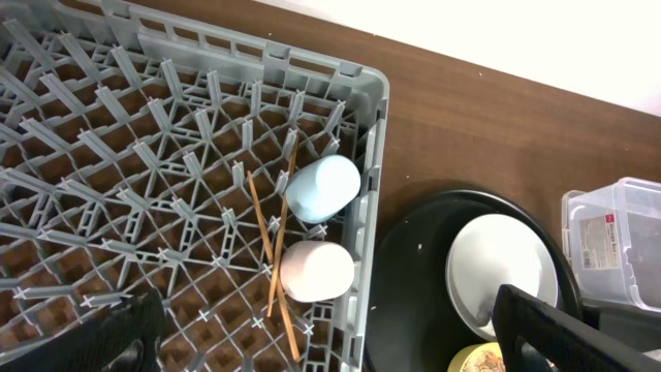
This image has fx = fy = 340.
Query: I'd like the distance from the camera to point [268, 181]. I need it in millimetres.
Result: ~459 mm
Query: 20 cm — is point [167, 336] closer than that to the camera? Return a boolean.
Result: False
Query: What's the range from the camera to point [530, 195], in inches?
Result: ~22.4 in
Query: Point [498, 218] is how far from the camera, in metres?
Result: ~0.521 m
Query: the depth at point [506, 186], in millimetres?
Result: ~563 mm
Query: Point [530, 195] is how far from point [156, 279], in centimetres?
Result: ~58.3 cm
